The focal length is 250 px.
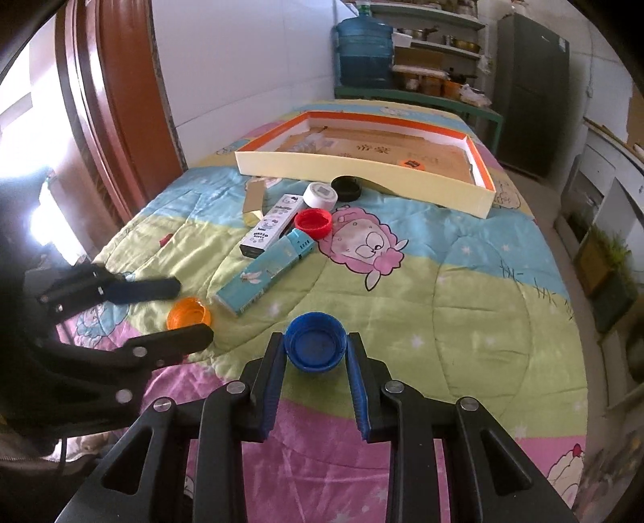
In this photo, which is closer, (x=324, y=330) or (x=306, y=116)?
(x=324, y=330)

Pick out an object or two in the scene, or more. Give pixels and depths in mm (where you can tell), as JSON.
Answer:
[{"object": "water jug", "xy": [364, 48]}, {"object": "blue cap", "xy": [316, 342], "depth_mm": 120}, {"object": "brown door", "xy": [120, 100]}]

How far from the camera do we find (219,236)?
208 mm

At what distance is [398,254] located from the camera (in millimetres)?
181

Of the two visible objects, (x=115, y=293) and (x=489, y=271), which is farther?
(x=489, y=271)

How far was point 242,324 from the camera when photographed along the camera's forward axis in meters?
0.149

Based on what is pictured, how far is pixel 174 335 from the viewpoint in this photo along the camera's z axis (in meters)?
0.115

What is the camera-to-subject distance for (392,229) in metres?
0.200

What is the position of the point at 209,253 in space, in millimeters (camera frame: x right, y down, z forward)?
(-92, -19, 196)

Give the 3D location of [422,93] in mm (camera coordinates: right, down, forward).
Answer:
(491, -852, 853)

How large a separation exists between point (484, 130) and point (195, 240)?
2546mm

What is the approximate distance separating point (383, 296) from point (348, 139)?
28.5 cm

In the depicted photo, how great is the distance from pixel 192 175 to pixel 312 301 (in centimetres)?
28.9

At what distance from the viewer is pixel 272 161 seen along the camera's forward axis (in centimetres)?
25.9

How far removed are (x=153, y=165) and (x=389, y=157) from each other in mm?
331

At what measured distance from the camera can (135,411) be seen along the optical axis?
70mm

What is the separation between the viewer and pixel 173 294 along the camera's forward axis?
0.163 m

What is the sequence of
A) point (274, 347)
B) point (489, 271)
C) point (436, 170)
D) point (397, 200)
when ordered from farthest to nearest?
point (436, 170)
point (397, 200)
point (489, 271)
point (274, 347)
